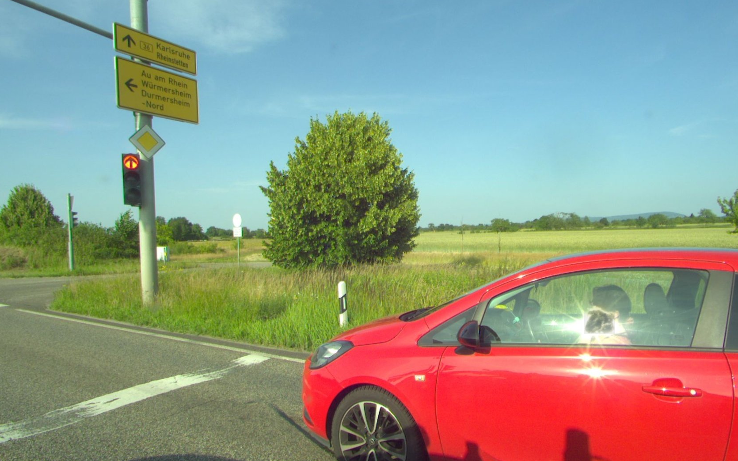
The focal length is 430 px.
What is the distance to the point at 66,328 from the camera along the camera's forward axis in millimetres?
8073

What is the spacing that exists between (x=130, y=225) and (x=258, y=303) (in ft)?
87.6

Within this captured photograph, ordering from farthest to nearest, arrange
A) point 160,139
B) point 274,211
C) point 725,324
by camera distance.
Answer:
point 274,211, point 160,139, point 725,324

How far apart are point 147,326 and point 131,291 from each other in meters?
2.48

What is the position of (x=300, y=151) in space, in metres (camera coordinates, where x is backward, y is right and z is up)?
(-17.92, -2.80, 3.12)

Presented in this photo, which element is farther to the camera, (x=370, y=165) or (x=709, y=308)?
(x=370, y=165)

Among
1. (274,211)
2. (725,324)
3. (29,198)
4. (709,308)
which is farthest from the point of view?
(29,198)

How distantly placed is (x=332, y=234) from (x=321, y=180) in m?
2.12

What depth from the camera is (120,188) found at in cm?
1015

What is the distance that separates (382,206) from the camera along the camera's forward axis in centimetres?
1910

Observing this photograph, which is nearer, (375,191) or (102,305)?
(102,305)

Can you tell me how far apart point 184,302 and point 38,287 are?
31.8ft

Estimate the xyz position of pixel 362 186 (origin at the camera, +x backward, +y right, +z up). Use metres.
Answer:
(-17.33, -0.27, 1.70)

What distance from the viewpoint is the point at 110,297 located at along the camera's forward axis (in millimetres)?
10425

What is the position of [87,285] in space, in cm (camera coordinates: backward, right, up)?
(-1252, -810, -151)

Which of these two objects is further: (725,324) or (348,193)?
(348,193)

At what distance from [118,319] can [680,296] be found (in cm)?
959

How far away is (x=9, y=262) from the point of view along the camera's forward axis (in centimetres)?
2506

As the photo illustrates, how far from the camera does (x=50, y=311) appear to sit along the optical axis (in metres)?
10.1

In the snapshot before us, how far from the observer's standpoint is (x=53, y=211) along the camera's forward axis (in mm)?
39835

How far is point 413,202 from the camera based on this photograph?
59.8 feet

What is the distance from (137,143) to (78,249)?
2175cm

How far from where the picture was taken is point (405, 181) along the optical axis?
19333 mm
